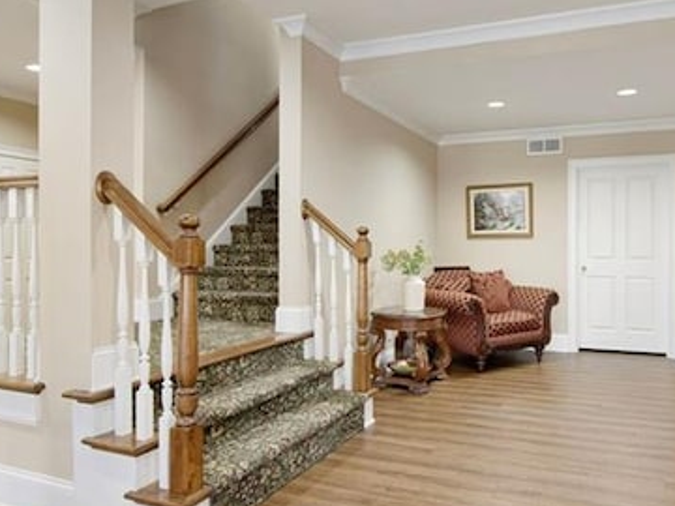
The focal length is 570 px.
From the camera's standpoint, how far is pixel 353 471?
2773mm

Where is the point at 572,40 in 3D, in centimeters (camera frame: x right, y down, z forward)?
(145, -130, 341)

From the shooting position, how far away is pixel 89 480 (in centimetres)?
225

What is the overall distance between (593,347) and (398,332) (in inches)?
98.6

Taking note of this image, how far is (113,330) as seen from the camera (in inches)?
92.9

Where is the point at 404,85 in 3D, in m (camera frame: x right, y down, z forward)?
(0.53, -1.29, 4.41)

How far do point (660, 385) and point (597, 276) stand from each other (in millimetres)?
1736

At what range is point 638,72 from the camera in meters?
4.00

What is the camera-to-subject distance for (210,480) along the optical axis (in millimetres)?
2209

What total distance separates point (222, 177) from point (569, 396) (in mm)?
3398

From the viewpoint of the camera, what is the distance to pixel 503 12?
336cm

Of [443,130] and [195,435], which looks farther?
[443,130]

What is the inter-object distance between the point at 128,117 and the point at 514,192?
15.2ft

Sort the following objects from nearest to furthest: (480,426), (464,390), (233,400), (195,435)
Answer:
(195,435)
(233,400)
(480,426)
(464,390)

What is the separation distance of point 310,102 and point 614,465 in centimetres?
277

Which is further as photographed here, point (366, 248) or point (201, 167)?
point (201, 167)

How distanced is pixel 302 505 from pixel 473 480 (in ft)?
2.65

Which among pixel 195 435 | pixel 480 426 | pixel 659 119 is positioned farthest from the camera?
pixel 659 119

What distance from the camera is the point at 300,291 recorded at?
142 inches

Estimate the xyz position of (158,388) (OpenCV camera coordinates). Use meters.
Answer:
(-0.73, 0.56, 2.40)

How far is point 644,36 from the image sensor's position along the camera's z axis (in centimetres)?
326

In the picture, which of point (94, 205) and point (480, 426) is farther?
point (480, 426)

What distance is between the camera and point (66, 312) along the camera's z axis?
2324mm
